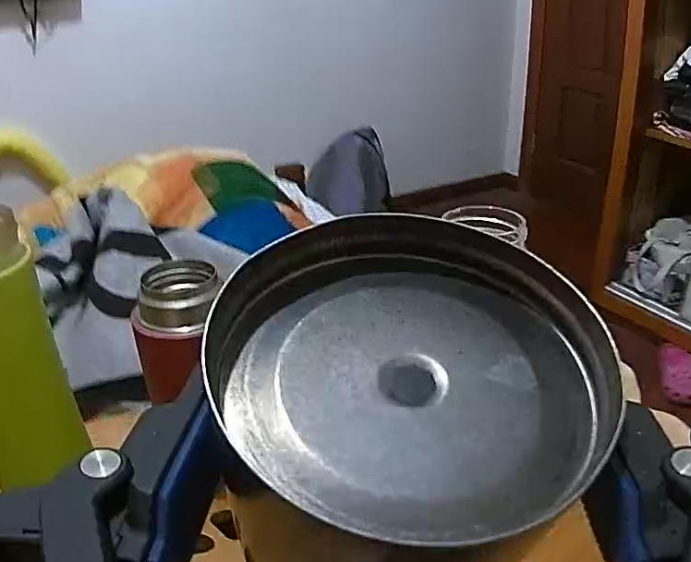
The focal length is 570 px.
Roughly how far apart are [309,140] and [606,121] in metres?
1.238

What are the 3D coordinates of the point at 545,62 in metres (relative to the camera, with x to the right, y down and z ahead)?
(0.896, -0.973, 2.304)

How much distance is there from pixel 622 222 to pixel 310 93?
1167 mm

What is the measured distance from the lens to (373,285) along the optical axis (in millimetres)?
122

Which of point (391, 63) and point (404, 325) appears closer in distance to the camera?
point (404, 325)

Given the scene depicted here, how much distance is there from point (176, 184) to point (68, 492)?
0.971 m

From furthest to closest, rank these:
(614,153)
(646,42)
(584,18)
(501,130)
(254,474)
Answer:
(501,130) > (584,18) > (614,153) > (646,42) > (254,474)

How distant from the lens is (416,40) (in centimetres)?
211.9

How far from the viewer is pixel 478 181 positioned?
2623 millimetres

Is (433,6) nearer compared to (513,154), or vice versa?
(433,6)

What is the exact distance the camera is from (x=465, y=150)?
8.205 ft

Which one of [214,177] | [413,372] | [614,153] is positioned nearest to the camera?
[413,372]

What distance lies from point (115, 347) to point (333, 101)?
5.616ft

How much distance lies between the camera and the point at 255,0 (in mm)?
1718

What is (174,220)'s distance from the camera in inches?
37.52

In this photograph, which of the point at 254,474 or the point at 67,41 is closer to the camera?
the point at 254,474

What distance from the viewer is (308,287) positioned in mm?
121

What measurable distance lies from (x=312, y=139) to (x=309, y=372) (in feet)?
6.678

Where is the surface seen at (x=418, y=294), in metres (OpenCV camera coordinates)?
(0.016, 0.003, 0.122)

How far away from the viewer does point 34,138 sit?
1532mm

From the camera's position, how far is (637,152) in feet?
4.722

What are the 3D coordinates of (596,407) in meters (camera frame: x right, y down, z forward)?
(0.047, 0.025, 0.100)

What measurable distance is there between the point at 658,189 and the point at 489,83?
1.097m
